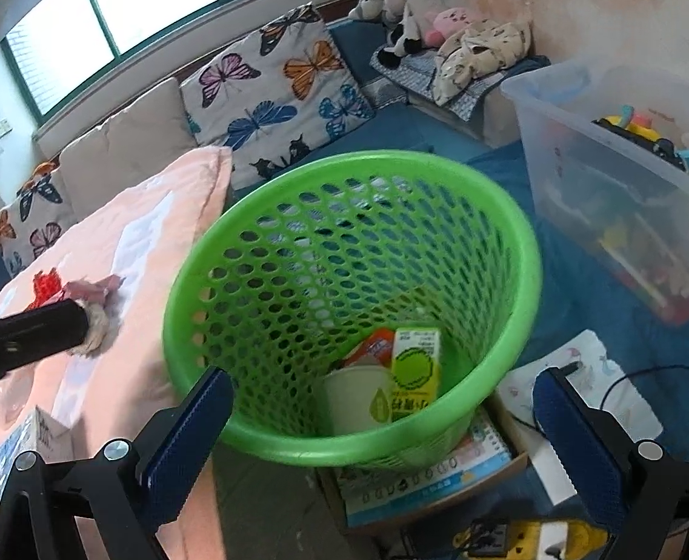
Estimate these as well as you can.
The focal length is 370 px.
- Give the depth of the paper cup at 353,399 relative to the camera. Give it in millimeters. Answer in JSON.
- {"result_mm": 341}
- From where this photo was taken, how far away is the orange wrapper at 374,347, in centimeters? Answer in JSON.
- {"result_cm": 45.8}
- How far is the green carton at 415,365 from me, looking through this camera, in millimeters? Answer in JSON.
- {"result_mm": 390}
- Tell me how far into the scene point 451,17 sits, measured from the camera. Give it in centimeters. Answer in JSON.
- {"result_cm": 86.1}
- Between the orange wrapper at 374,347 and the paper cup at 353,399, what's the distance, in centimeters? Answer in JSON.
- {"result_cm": 12.4}
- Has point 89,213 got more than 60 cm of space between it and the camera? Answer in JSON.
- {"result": true}
